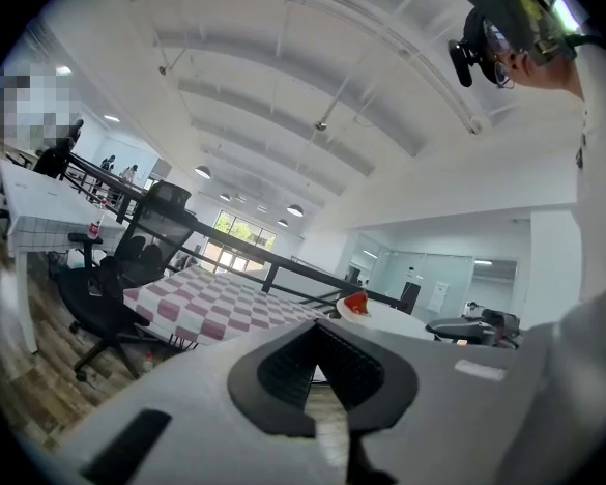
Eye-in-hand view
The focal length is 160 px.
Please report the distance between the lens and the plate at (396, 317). About 0.24 metres.
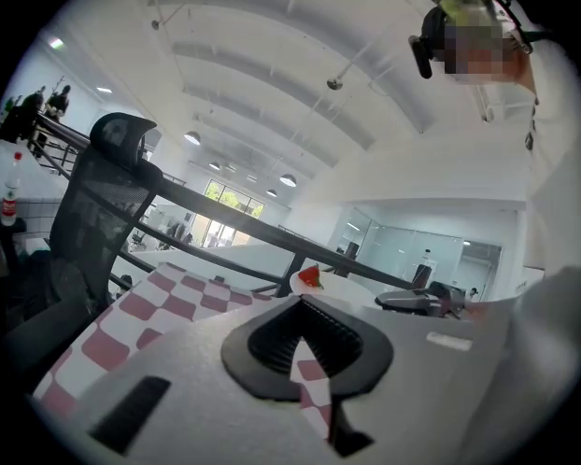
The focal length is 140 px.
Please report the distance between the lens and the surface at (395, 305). About 0.17 metres.
